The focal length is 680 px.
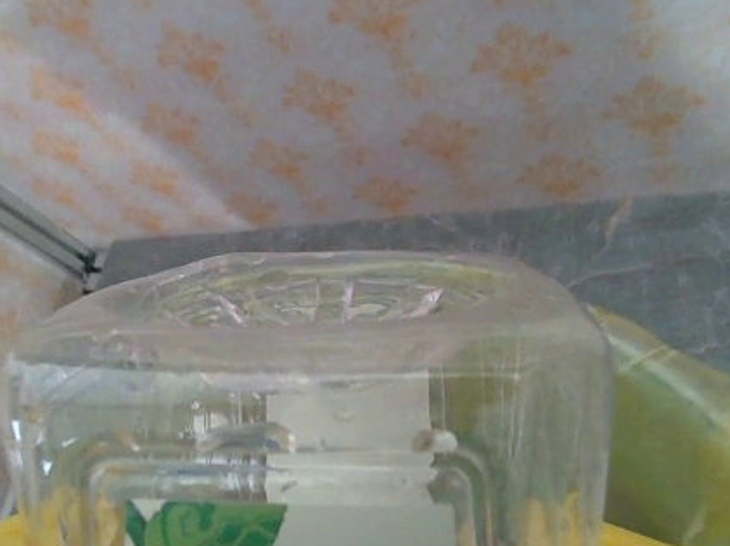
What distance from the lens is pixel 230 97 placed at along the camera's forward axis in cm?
50.3

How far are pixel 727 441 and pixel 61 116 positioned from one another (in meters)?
0.56

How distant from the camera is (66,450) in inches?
2.36

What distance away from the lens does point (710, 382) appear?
179mm

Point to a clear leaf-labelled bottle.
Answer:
(308, 443)

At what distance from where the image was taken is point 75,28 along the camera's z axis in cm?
46.4

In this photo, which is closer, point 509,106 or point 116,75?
point 509,106

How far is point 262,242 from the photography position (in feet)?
2.19

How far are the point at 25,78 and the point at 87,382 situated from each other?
1.812ft

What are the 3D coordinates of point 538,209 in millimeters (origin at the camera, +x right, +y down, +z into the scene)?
(139, -51, 554)

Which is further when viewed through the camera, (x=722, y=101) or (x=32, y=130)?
(x=32, y=130)

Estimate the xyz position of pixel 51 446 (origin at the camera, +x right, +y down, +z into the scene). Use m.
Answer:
(-0.029, 0.016, 0.060)

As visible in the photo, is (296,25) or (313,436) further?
(296,25)

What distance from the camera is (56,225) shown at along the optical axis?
76.1cm

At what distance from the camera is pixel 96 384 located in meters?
0.06

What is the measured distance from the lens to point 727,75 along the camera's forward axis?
406mm

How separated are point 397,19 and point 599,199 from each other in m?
0.22

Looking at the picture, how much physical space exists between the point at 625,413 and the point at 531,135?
0.31 meters
